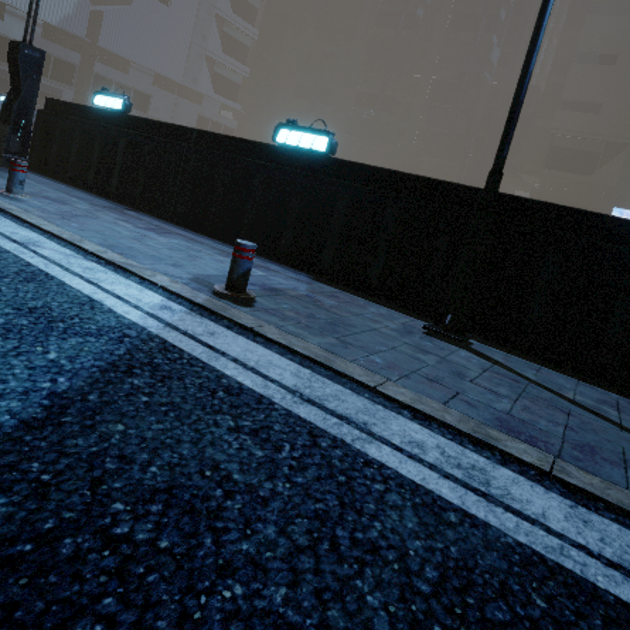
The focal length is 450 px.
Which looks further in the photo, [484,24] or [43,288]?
[484,24]

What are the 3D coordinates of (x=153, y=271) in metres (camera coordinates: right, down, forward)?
(-1.76, -0.52, 5.10)

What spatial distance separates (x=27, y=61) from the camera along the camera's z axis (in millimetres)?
10858

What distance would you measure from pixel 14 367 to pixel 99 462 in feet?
3.06

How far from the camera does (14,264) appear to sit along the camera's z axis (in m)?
4.19

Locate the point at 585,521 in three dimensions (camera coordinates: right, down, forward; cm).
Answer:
(141, 105, 240)

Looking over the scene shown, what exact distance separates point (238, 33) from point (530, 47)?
75092 mm

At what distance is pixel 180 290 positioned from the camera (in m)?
4.60

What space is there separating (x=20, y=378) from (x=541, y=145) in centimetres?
6767

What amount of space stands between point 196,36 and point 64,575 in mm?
73114

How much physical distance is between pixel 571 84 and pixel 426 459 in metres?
65.8

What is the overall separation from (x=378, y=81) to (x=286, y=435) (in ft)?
232

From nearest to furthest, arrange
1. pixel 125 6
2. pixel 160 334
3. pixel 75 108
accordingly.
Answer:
pixel 160 334 → pixel 75 108 → pixel 125 6

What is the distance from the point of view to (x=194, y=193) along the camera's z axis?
29.5 ft

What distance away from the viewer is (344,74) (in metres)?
69.3

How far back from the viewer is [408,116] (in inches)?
2525

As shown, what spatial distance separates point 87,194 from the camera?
34.2 feet

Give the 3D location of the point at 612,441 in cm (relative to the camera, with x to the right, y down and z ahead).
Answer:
(239, 99, 361)

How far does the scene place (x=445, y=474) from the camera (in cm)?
251

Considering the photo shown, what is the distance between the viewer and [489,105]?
57.7 m

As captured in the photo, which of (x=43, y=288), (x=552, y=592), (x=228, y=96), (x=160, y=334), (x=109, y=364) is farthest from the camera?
(x=228, y=96)

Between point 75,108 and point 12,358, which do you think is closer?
point 12,358

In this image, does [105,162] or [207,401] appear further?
[105,162]
